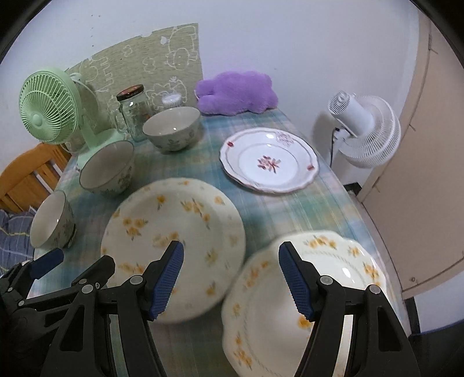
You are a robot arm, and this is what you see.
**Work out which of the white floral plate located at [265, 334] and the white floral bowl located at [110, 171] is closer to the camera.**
The closer one is the white floral plate.

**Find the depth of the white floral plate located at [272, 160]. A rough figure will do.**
About 326 millimetres.

